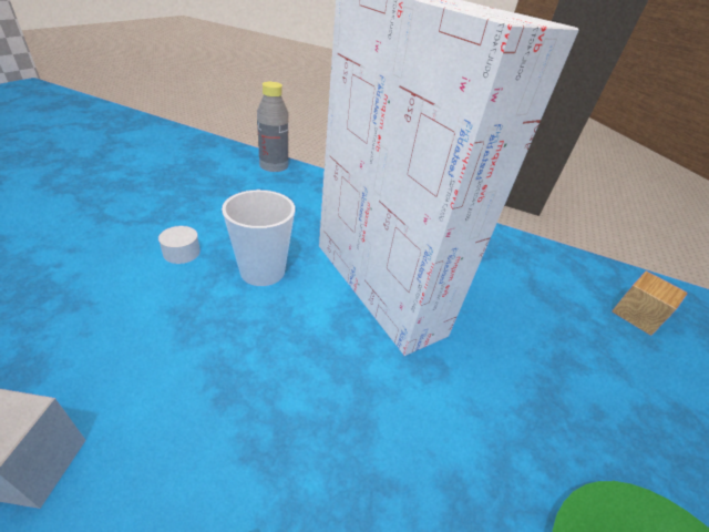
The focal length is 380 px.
Distance of the bottle at (273,129) from camera < 1100 millimetres? True or false? True
does the cap at (180,244) exceed 200 millimetres in distance from the camera
True or false? True
How far off is the spot at pixel (264,304) from whoever took this picture in mm? 414
In this image, is the spot at pixel (486,283) over 980 millimetres away from the camera? True or false? False
